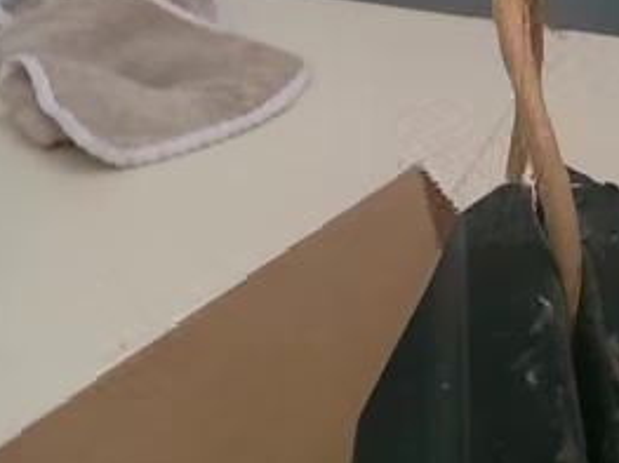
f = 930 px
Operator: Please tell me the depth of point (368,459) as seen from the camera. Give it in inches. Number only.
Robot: 2.5
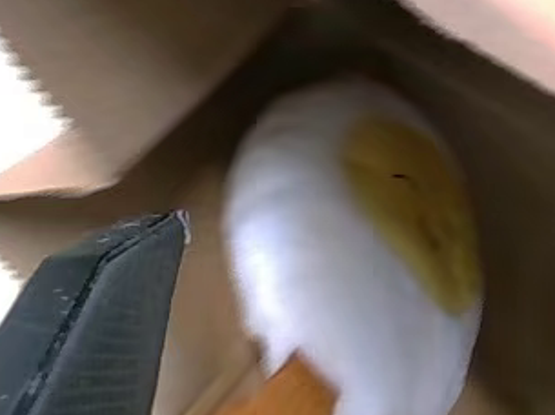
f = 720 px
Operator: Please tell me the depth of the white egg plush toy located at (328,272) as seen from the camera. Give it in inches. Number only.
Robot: 5.9
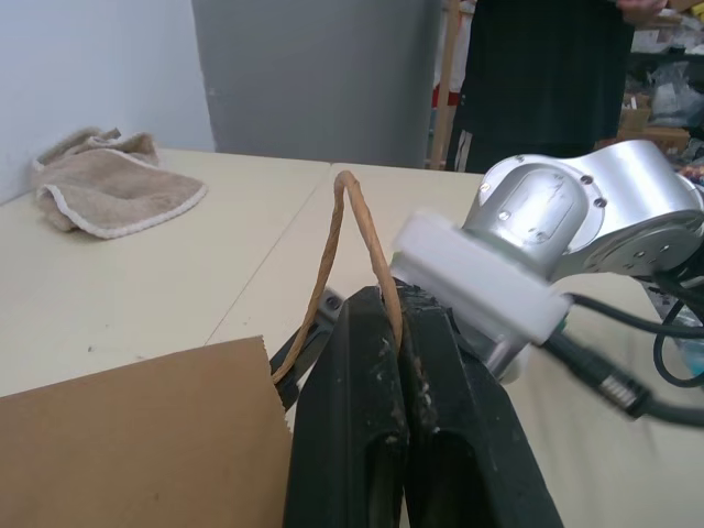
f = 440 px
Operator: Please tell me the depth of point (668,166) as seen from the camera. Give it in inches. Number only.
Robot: 8.1
